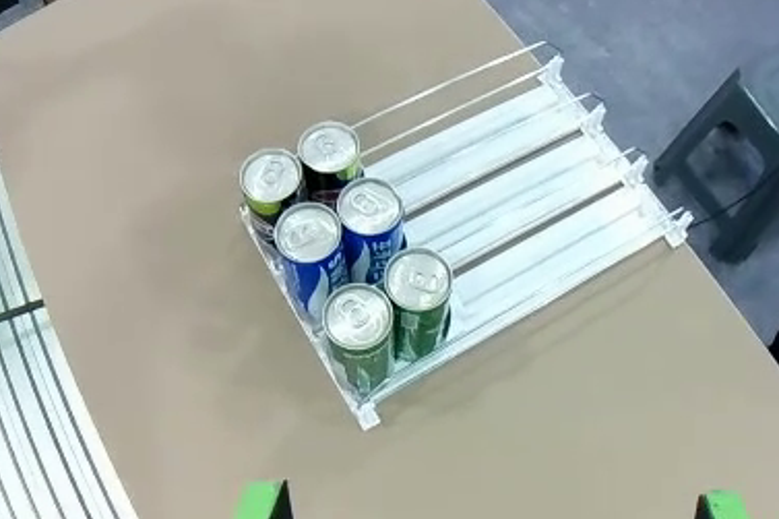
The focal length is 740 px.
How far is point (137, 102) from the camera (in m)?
0.751
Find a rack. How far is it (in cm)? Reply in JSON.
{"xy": [519, 191], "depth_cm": 74.7}
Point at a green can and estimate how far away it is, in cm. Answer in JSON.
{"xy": [420, 280], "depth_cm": 55.2}
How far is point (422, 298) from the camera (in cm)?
54.7
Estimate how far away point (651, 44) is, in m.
2.017
